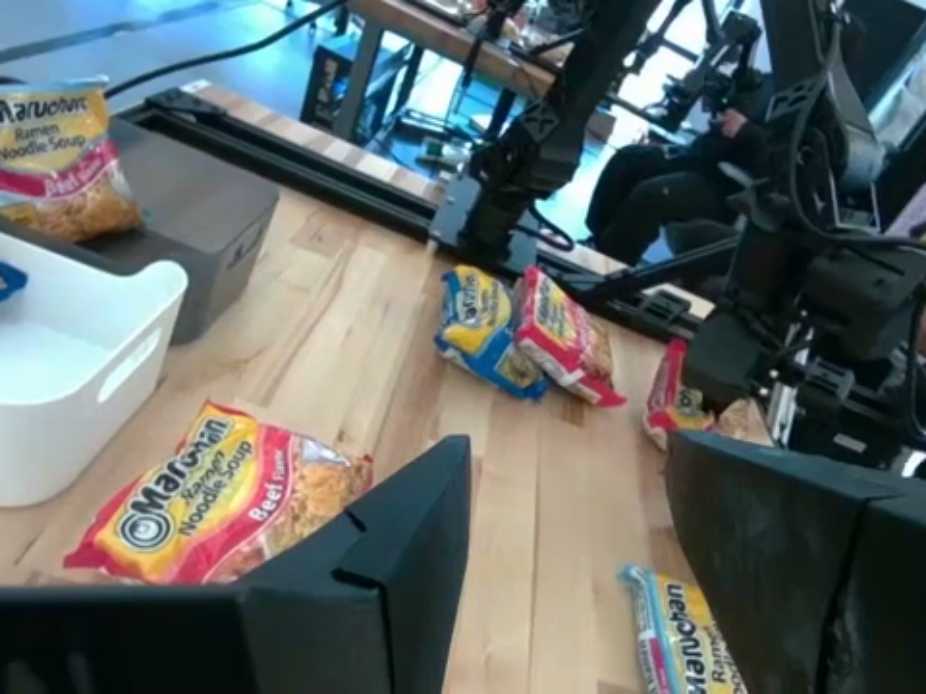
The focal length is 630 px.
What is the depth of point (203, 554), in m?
0.291
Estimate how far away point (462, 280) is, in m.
0.576
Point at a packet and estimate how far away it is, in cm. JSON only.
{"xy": [475, 344], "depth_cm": 51.8}
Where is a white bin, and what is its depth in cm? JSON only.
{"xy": [22, 384], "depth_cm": 35.0}
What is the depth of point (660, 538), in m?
0.482
